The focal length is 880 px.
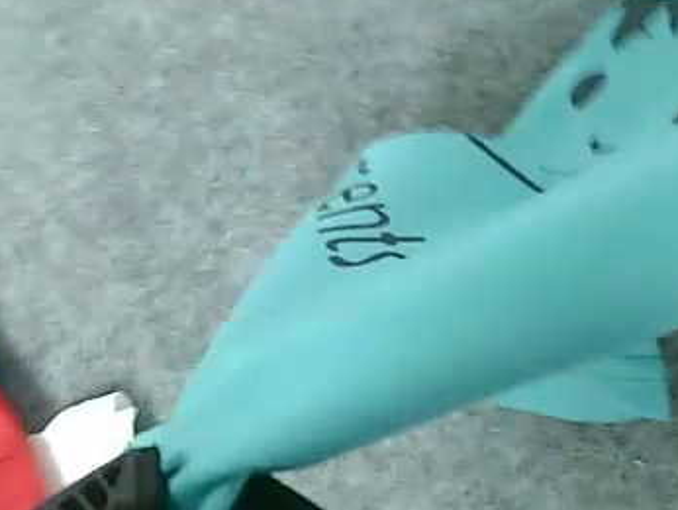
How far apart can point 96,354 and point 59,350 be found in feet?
0.05

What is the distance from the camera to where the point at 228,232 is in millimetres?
328

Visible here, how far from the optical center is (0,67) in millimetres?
360

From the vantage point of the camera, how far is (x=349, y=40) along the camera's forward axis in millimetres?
333

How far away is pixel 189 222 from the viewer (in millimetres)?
331

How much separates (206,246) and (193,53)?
7.6 centimetres

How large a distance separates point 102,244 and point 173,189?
3.5 cm

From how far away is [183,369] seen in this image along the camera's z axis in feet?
1.05

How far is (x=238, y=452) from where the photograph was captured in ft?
0.42

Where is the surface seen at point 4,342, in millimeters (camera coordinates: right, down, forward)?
(-132, 34, 336)

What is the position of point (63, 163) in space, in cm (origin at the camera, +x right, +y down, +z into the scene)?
(-10.9, -3.7, 34.6)

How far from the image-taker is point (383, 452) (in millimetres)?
303

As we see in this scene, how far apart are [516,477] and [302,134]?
5.57 inches

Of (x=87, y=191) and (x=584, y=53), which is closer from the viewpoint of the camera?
(x=584, y=53)

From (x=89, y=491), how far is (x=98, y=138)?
0.819 ft

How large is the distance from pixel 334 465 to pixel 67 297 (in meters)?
0.12

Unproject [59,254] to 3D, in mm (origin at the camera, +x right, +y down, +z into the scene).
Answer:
(-109, -1, 338)

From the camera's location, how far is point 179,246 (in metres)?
0.33

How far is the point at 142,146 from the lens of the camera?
0.34 meters

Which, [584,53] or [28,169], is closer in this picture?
[584,53]

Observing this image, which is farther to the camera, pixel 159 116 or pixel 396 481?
pixel 159 116
